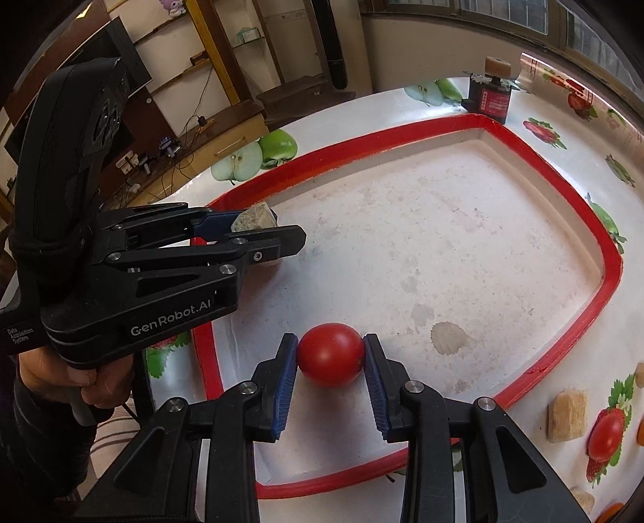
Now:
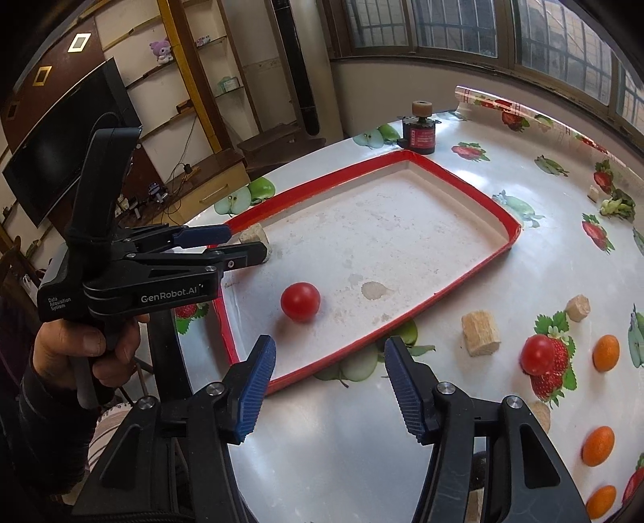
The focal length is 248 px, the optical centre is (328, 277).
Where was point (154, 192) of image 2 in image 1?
[165, 146]
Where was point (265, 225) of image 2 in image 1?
[279, 202]
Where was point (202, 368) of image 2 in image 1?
hidden
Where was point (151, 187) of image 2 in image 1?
[162, 141]
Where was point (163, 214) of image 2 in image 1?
[174, 169]
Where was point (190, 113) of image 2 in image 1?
[206, 64]
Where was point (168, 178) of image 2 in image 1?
[181, 131]
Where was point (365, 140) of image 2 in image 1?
[420, 93]
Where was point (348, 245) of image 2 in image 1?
[411, 250]
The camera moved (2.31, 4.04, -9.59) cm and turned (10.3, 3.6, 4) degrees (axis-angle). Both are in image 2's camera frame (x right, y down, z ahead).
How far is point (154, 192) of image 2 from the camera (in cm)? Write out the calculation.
Same point in image 1: (165, 146)
Lens distortion: too large to triangulate
Depth ≈ 136.0 cm
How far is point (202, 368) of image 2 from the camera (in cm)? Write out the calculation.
Same point in image 1: hidden, so can't triangulate
Depth ≈ 19.1 cm
